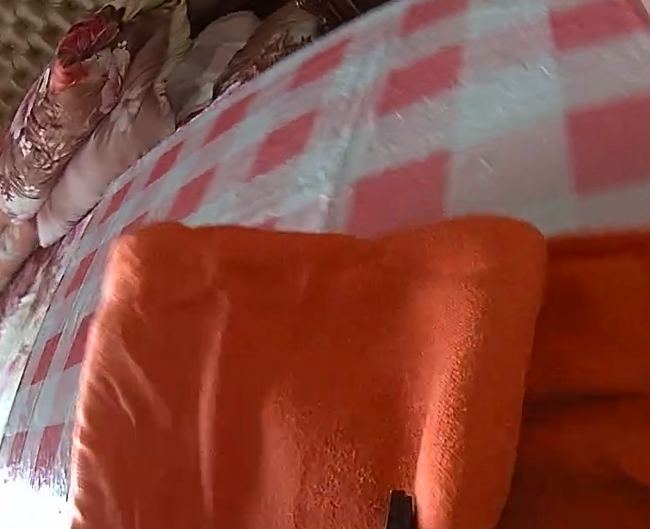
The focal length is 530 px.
camera to the surface at x=229, y=326 distance pls
[A] 33.2 centimeters
[B] 19.1 centimeters
Answer: [B] 19.1 centimeters
So how far is the surface at x=410, y=273 from the surface at x=229, y=326?
[A] 13.2 centimeters
[B] 24.5 centimeters
[C] 7.1 centimeters
[D] 3.9 centimeters
Answer: [C] 7.1 centimeters
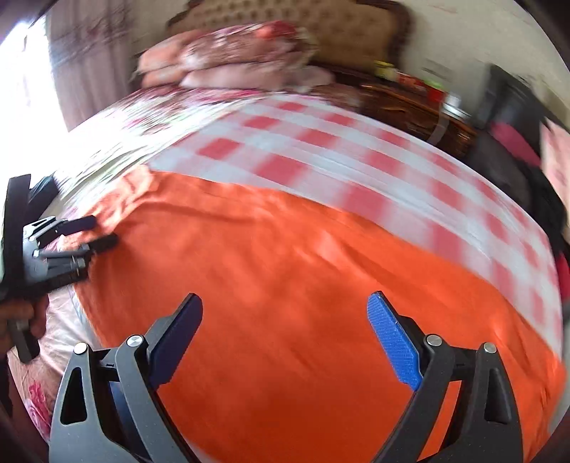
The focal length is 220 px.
camera to the surface at x=214, y=193 distance pls
[A] 11.8 centimeters
[B] 8.2 centimeters
[C] 24.1 centimeters
[D] 16.8 centimeters
Answer: [C] 24.1 centimeters
So how far is the surface at x=214, y=193 from the surface at x=253, y=151?
[A] 5.7 centimeters
[B] 10.8 centimeters
Answer: [B] 10.8 centimeters
